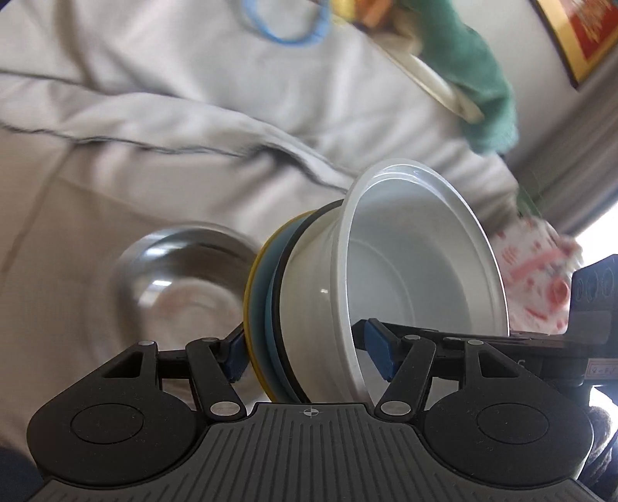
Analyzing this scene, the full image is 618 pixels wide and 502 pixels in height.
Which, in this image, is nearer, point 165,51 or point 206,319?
point 206,319

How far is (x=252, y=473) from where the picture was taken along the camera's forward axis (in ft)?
0.132

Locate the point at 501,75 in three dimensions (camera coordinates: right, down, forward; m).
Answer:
(0.395, -0.370, 0.408)

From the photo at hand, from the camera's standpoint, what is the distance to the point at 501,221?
2.581 feet

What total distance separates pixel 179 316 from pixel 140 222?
124 millimetres

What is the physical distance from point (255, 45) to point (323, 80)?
0.140 m

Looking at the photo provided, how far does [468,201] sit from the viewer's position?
775mm

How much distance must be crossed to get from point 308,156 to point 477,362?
19.45 inches

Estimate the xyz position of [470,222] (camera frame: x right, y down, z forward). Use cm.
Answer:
(10.4, -2.2, 16.7)

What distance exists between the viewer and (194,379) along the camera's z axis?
0.072 meters

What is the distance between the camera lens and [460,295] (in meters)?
0.178

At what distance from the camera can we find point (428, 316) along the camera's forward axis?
0.618 ft

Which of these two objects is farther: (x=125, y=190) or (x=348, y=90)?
(x=348, y=90)

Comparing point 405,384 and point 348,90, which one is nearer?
point 405,384

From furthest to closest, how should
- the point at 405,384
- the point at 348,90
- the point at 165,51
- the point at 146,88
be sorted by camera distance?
1. the point at 348,90
2. the point at 146,88
3. the point at 165,51
4. the point at 405,384

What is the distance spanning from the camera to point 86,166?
11.30 inches

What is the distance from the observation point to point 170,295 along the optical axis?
0.871ft

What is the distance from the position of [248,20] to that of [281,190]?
0.304 meters

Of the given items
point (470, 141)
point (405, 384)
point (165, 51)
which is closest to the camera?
point (405, 384)

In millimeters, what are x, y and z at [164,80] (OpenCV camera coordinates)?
(-245, -294, 375)

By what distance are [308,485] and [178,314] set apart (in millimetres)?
257

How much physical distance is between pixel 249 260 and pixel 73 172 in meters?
0.278

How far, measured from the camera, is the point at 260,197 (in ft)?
1.360
